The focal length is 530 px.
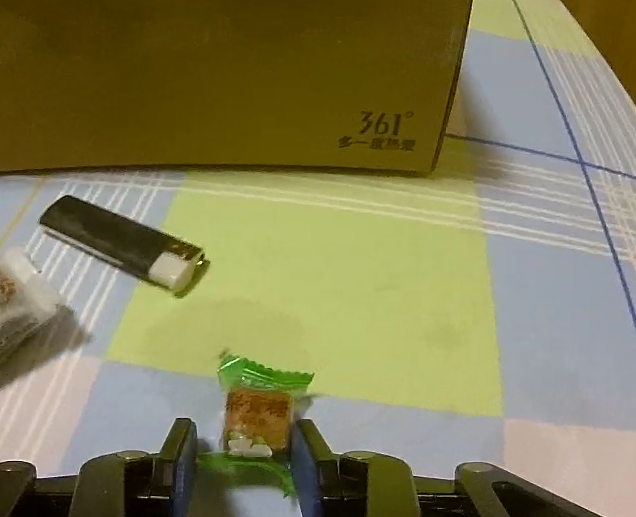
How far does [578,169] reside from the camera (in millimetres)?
295

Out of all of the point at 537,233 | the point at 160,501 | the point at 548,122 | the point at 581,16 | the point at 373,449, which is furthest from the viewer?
the point at 581,16

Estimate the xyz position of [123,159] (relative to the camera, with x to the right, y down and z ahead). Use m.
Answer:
(-0.096, -0.051, 0.255)

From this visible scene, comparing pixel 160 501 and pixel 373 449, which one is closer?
pixel 160 501

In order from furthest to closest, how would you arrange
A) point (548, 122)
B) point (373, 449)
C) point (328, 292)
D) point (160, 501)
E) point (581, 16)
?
point (581, 16) > point (548, 122) > point (328, 292) > point (373, 449) > point (160, 501)

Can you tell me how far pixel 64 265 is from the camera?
0.215m

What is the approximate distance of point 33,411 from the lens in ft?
0.547

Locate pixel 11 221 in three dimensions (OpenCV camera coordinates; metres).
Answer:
(-0.149, -0.021, 0.232)

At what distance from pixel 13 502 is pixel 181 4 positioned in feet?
0.625

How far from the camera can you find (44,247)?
222 millimetres

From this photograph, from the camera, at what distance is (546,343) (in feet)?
0.681

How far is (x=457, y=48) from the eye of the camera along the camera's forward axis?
21.8 centimetres

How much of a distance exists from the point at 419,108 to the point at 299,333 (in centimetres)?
11.9

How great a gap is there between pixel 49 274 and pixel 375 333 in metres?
0.140

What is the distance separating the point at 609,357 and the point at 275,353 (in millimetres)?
143

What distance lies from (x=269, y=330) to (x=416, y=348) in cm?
5.6

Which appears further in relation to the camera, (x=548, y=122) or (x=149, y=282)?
(x=548, y=122)

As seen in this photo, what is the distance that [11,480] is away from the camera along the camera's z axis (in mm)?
74

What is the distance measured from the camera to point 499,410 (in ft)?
0.607

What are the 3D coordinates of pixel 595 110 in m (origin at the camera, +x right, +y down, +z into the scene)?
(0.207, -0.111, 0.349)

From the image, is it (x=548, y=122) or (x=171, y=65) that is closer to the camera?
(x=171, y=65)

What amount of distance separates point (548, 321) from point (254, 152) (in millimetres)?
157

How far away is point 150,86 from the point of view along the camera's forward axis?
224 mm
